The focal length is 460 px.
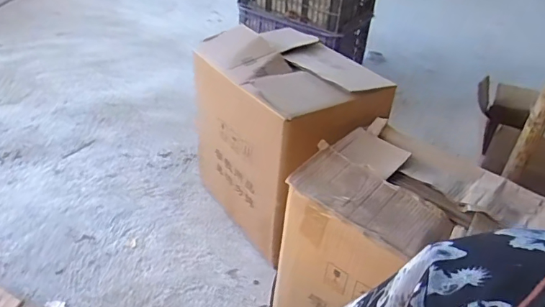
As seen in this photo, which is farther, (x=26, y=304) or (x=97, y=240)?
(x=97, y=240)

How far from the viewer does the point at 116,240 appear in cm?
115.3

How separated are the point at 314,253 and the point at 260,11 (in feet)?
3.967

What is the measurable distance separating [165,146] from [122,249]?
452 mm

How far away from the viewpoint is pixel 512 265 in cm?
14.6

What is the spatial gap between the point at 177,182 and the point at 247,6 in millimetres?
836

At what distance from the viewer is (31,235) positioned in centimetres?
114.0

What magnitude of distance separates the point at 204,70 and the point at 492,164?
3.164ft

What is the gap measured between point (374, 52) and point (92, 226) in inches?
61.79

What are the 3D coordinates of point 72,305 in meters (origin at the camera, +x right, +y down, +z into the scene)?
(-0.440, 0.336, 1.000)

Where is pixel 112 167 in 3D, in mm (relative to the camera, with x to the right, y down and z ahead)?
(-488, 42, 1391)

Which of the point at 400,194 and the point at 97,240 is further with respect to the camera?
the point at 97,240

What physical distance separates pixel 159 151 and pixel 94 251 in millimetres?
435

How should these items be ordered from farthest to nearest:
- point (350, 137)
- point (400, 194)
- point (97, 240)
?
point (97, 240) > point (350, 137) > point (400, 194)

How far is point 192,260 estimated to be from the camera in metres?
1.128

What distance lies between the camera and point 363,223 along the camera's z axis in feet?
2.419

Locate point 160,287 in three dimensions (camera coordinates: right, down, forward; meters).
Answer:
(-0.260, 0.312, 1.055)

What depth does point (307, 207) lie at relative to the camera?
764 mm

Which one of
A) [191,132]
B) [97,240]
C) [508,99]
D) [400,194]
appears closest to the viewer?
[400,194]

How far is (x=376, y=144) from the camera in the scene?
909 mm

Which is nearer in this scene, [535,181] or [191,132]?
[535,181]

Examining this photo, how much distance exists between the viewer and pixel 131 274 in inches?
42.45

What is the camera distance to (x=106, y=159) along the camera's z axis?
4.647 ft
